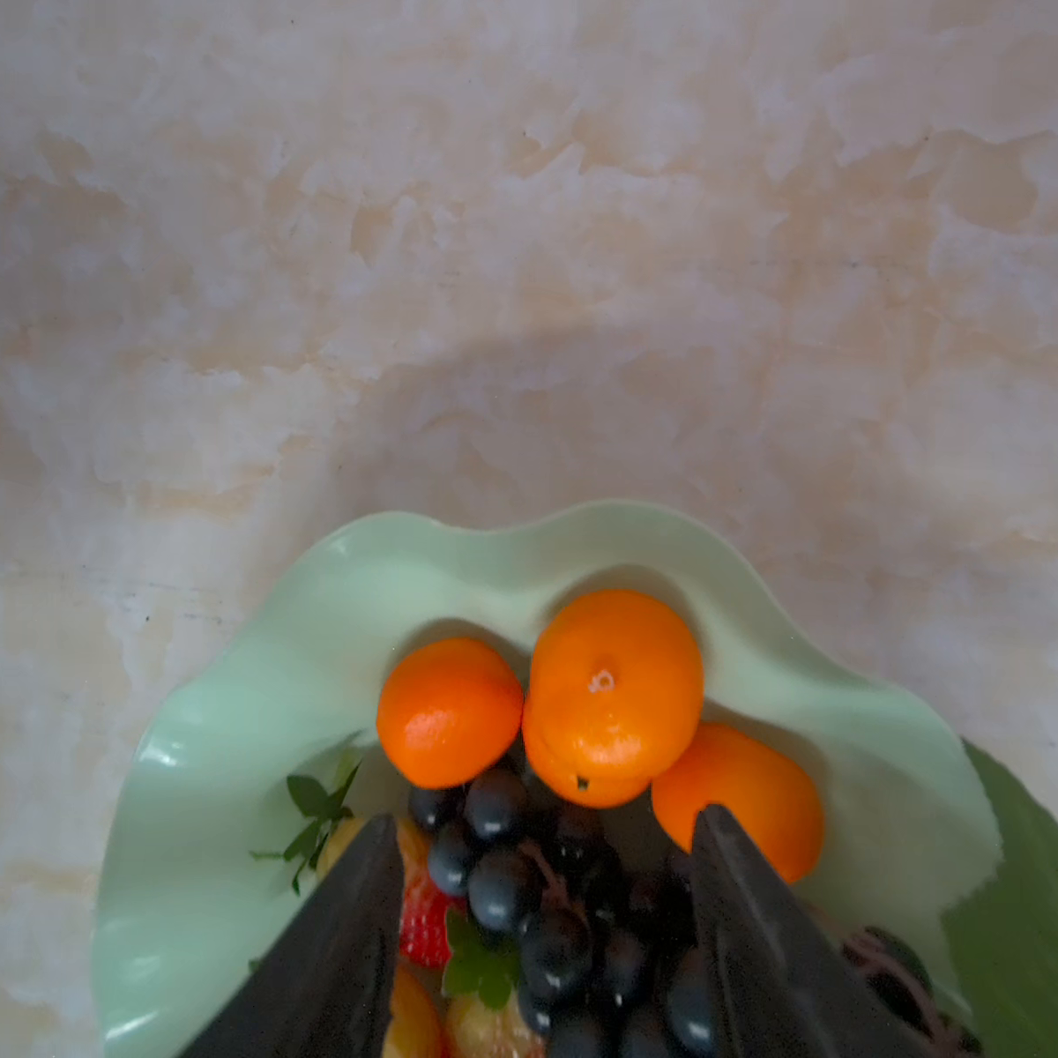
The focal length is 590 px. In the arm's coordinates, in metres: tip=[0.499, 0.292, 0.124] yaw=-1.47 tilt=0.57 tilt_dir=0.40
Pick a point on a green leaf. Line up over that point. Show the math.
Green leaf: at (1050, 915)
Going straight down, the gripper lands at: (574, 753)
Error right in the image ~ 0.080 m
Error up in the image ~ -0.012 m
Image right, in the arm's axes = (cos(yaw), sin(yaw)) = (cos(-1.47), sin(-1.47)) = (0.101, -0.995)
Image up, in the arm's axes = (-sin(yaw), cos(yaw)) = (0.995, 0.101)
Move = error right * image right + error up * image up = 0.080 * (0.101, -0.995) + (-0.012) * (0.995, 0.101) = (-0.004, -0.081) m
Target = tip + move = (0.499, 0.292) + (-0.004, -0.081) = (0.495, 0.211) m
Length of the move = sqrt((-0.004)**2 + (-0.081)**2) = 0.081 m
Already lined up (within 0.02 m)? 0.081 >= 0.02, so no
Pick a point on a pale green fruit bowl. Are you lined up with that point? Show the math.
Pale green fruit bowl: at (234, 733)
Going straight down, the gripper lands at: (574, 753)
Error right in the image ~ -0.097 m
Error up in the image ~ -0.003 m
Image right, in the arm's axes = (cos(yaw), sin(yaw)) = (cos(-1.47), sin(-1.47)) = (0.101, -0.995)
Image up, in the arm's axes = (-sin(yaw), cos(yaw)) = (0.995, 0.101)
Move = error right * image right + error up * image up = -0.097 * (0.101, -0.995) + (-0.003) * (0.995, 0.101) = (-0.013, 0.096) m
Target = tip + move = (0.499, 0.292) + (-0.013, 0.096) = (0.486, 0.388) m
Length of the move = sqrt((-0.013)**2 + 0.096**2) = 0.097 m
Lined up (within 0.02 m)? 0.097 >= 0.02, so no
